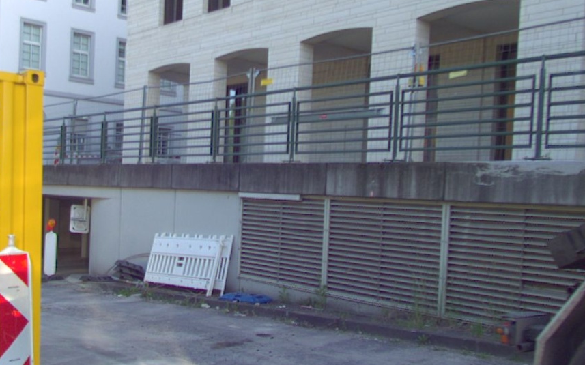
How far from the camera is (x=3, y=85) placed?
5206mm

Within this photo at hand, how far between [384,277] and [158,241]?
17.4 feet

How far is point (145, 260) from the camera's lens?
14.1 m

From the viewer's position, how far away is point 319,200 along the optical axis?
10.9 metres

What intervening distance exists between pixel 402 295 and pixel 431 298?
49cm

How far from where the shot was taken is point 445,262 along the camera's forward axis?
932 cm

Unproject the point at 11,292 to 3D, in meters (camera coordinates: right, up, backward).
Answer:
(-2.00, -0.77, -4.62)

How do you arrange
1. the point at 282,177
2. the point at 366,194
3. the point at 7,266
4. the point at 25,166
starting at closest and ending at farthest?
the point at 7,266 < the point at 25,166 < the point at 366,194 < the point at 282,177

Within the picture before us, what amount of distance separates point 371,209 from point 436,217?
3.39ft

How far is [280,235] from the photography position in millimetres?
11486

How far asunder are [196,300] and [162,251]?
190 cm

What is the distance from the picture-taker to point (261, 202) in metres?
11.8

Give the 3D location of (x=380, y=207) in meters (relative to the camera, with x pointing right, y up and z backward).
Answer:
(1.23, -0.35, -10.10)

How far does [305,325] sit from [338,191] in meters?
2.01

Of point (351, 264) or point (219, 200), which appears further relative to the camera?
point (219, 200)

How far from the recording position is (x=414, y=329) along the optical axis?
8.94 metres

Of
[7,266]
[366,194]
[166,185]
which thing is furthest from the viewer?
[166,185]

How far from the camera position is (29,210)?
5.28m

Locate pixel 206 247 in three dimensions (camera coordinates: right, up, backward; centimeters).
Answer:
(-157, -117, -1239)

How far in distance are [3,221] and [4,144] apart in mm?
598

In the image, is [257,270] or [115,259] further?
[115,259]

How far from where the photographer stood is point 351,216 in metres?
10.5

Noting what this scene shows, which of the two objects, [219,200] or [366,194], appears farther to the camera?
[219,200]
